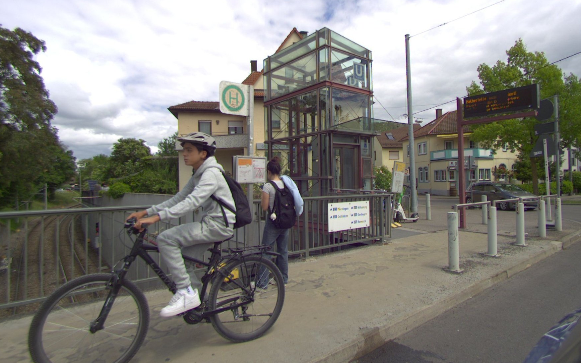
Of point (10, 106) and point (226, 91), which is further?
point (10, 106)

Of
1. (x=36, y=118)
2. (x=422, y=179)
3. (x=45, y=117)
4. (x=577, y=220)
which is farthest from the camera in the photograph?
(x=422, y=179)

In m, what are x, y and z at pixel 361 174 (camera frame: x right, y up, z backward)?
(2.00, 0.18, -9.19)

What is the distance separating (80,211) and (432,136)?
133 ft

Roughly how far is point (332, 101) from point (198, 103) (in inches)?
803

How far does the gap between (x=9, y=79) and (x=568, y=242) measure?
33702mm

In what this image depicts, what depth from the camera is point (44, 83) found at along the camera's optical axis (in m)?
29.7

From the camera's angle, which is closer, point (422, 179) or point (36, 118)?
point (36, 118)

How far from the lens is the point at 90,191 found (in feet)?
138

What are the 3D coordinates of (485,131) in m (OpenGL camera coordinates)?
(14.65, 3.65, -24.53)

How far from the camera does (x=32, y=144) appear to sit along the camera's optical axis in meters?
26.6

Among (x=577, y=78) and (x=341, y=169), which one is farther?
(x=577, y=78)

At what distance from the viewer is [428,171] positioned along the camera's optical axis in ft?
133

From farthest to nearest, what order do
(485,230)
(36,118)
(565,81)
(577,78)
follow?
(36,118) > (565,81) > (577,78) > (485,230)

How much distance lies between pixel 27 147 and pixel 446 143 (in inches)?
1568

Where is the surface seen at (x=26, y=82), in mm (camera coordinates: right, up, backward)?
(-21007, 7635, -26025)

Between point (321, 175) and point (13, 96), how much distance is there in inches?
1067

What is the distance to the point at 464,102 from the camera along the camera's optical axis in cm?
913

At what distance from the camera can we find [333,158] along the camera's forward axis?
10.3 metres

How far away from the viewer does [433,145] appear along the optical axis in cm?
3883

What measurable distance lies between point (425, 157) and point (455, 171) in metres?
4.87

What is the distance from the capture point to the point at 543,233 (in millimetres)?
7653

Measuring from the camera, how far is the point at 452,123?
39.0m
